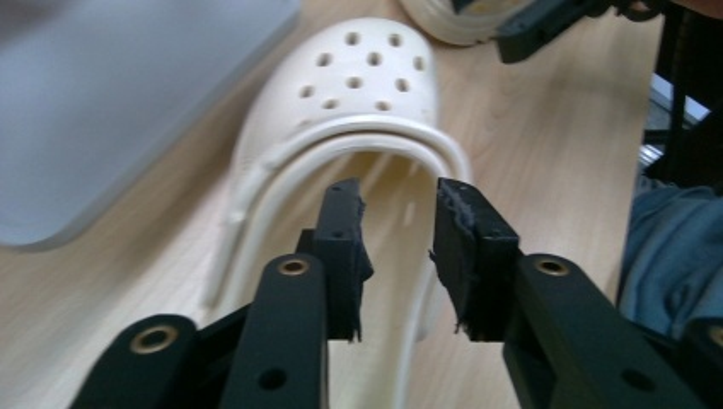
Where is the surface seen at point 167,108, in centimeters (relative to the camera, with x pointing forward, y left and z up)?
(21.6, 11.4, 5.7)

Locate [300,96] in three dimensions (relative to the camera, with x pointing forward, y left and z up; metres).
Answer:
(0.176, 0.029, 0.052)

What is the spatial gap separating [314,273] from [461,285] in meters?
0.035

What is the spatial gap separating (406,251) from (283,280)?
6.28 inches

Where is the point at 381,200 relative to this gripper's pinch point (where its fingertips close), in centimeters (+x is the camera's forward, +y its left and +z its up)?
(12.3, -0.2, 0.5)

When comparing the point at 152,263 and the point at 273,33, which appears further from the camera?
the point at 273,33

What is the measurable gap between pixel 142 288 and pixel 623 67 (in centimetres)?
43.7

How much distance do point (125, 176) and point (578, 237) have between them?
289mm

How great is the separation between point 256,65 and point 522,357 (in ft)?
0.802

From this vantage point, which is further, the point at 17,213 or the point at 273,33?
the point at 273,33

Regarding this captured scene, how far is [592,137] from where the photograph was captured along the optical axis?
0.304 metres

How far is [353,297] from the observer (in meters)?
0.081

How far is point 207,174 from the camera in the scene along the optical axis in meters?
0.215

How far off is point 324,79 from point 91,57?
152 mm

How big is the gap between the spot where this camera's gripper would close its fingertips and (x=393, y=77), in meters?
0.096

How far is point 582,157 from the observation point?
0.292 meters

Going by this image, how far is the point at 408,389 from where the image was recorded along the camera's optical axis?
192mm

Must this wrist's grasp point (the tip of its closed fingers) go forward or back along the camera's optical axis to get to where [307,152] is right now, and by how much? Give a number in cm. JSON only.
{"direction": "forward", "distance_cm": 2.6}

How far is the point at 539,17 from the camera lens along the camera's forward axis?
169mm

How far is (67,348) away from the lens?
0.166 metres

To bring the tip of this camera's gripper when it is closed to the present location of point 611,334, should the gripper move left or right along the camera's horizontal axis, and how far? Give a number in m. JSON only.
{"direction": "right", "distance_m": 0.029}

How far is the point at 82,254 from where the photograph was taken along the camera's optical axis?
183mm

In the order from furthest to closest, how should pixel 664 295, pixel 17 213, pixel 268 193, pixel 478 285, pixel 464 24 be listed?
pixel 464 24 > pixel 664 295 > pixel 17 213 > pixel 268 193 > pixel 478 285

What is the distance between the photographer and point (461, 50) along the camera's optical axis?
310mm

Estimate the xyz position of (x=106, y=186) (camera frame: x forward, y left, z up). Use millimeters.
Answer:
(190, 132, 9)

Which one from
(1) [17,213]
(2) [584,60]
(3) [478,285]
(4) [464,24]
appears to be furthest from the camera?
(2) [584,60]

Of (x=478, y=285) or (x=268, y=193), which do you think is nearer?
(x=478, y=285)
